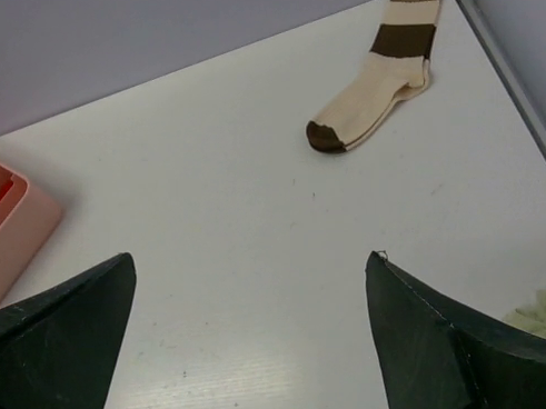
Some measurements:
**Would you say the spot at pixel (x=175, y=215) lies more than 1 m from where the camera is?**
No.

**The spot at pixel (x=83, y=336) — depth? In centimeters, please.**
About 10.7 cm.

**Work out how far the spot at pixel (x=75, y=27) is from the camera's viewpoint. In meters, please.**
About 0.671 m.

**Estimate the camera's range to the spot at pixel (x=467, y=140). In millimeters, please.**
About 542 mm.

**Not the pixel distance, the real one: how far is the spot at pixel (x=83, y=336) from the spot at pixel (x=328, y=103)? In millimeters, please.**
About 567 mm.

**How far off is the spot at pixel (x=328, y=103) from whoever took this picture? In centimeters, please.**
About 63.0 cm.

